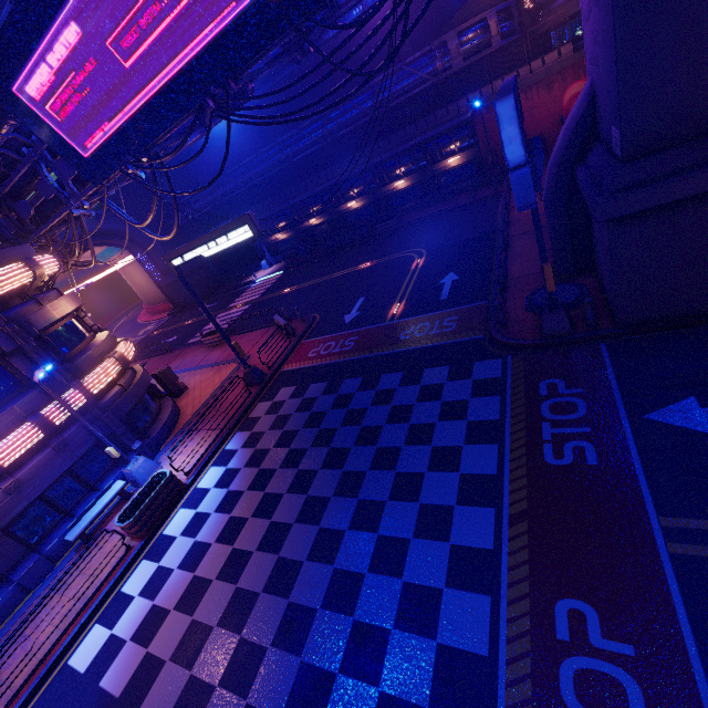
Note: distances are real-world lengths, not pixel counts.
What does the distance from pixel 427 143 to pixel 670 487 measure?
31.2 meters

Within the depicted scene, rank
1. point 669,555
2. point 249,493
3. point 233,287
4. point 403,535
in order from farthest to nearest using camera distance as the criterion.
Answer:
point 233,287 > point 249,493 > point 403,535 > point 669,555

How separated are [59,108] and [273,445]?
1433 centimetres

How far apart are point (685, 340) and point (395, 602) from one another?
9900 mm

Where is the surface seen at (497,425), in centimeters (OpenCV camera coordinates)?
(399, 199, 985)

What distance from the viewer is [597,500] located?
23.8 feet

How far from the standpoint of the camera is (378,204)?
34719mm

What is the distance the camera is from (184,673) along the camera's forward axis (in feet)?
26.6

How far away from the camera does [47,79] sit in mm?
11812

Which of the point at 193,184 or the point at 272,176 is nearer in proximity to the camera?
the point at 272,176

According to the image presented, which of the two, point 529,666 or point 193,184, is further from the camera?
point 193,184

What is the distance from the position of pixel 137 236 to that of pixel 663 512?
4949cm

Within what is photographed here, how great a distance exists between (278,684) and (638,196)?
13174mm

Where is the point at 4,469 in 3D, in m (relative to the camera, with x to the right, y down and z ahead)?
(-11.78, 3.90, 11.95)

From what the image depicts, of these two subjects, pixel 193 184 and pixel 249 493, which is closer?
pixel 249 493

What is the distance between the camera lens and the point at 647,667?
520 cm

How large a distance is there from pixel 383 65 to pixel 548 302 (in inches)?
331

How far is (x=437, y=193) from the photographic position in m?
32.2

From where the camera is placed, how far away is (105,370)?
1507 cm

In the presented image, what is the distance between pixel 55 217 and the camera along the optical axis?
56.5 feet

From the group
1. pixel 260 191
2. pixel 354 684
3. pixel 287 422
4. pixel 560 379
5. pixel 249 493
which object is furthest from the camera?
pixel 260 191

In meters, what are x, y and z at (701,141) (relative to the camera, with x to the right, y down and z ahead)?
(7.66, -4.69, 7.79)

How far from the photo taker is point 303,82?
40438mm
